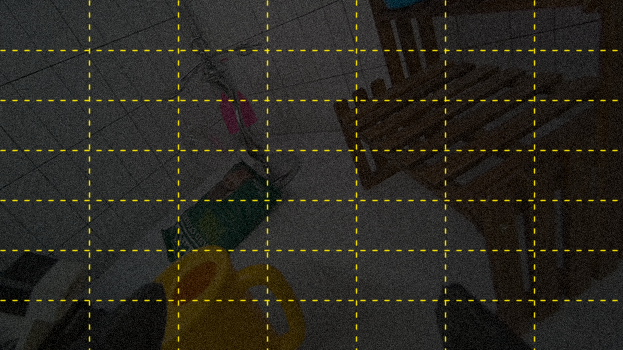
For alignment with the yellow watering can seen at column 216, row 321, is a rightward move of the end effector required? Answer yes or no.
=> no
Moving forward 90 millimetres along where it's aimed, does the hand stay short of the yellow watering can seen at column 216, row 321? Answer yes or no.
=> no
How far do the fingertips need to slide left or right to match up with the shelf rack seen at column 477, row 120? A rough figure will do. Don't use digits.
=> right by one hundred ninety-four millimetres
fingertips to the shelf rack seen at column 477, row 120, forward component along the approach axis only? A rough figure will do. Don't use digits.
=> two hundred twenty-nine millimetres
